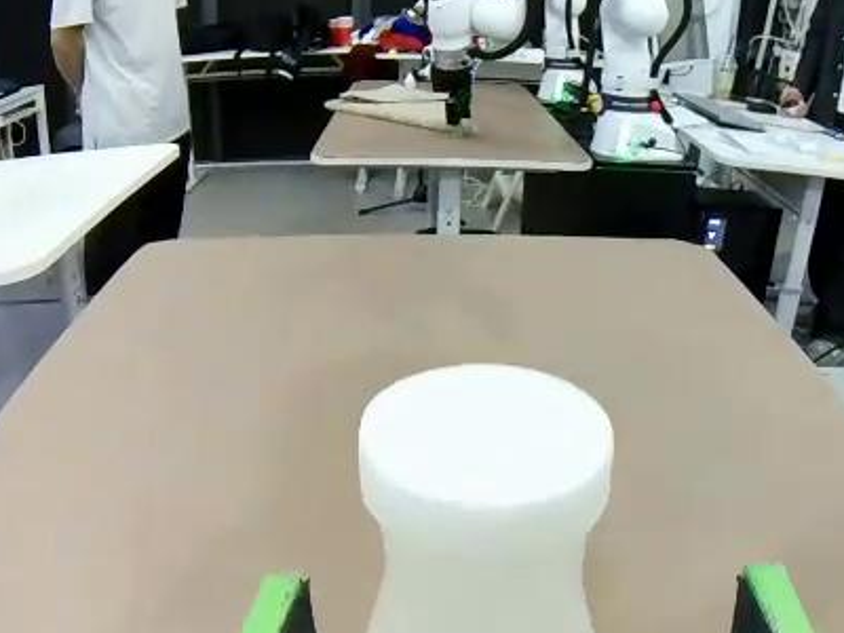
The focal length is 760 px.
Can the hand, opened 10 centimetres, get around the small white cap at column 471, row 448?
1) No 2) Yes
2)

